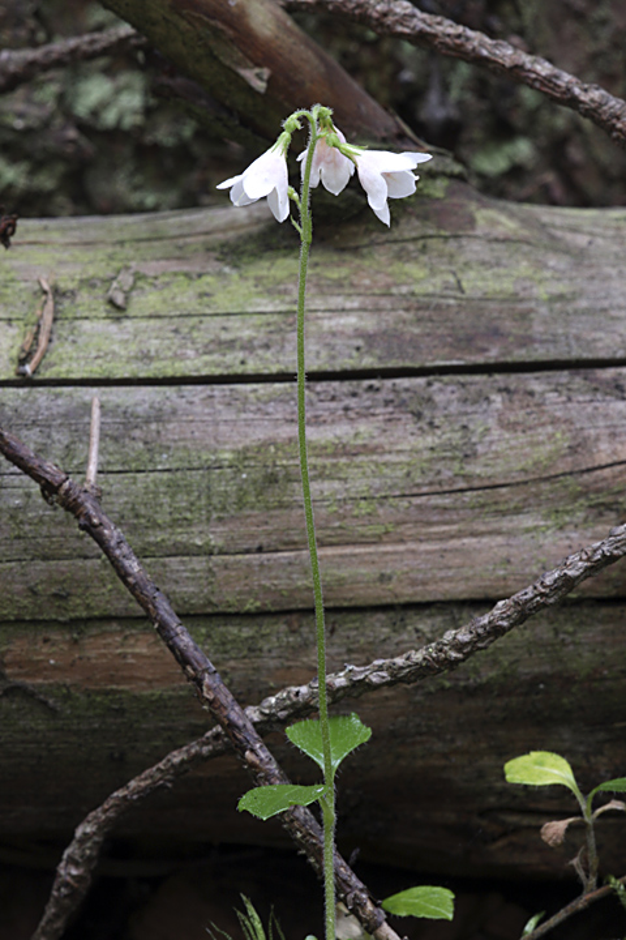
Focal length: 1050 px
Which one's longer overall, the linnaea borealis plant near (x=277, y=189) or the thin twig near (x=93, y=448)? Answer in a sentence.
Comparing the linnaea borealis plant near (x=277, y=189) and the thin twig near (x=93, y=448), the one that measures more along its longest axis is the linnaea borealis plant.
Which sits closer to the camera, the broad green leaf near (x=278, y=798) or the brown branch stub near (x=38, y=334), in this frame? Answer in a sentence.
Weighing the broad green leaf near (x=278, y=798) against the brown branch stub near (x=38, y=334) for camera distance, the nearer is the broad green leaf.
How far away from the viewer does the linnaea borealis plant near (x=277, y=189) sit? (Unit: centimeters) Answer in a sentence.
The linnaea borealis plant near (x=277, y=189) sits 12.5 centimeters from the camera.
What is the maximum extent of the broad green leaf near (x=278, y=798)? (Unit: centimeters) Answer in a sentence.
The actual length of the broad green leaf near (x=278, y=798) is close to 1.1 centimeters.
What's the span of the brown branch stub near (x=38, y=334) along its longest direction? (Unit: centimeters) Answer in a sentence.
Along its longest axis, the brown branch stub near (x=38, y=334) measures 1.6 centimeters.
In this picture, how far from the camera is the thin twig near (x=93, y=448)? (Unit: centimeters) Tell me briefly.
The thin twig near (x=93, y=448) sits 16.5 centimeters from the camera.
